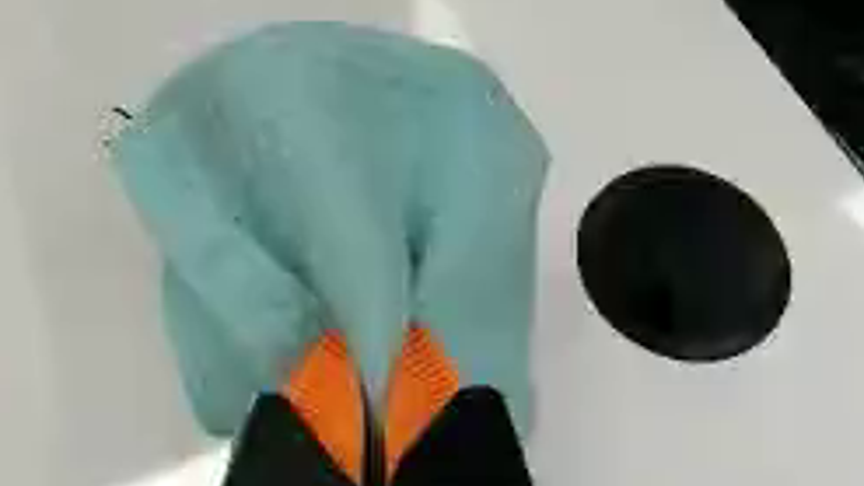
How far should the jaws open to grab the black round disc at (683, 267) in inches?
3.5 inches

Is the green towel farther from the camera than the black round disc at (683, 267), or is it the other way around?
The black round disc

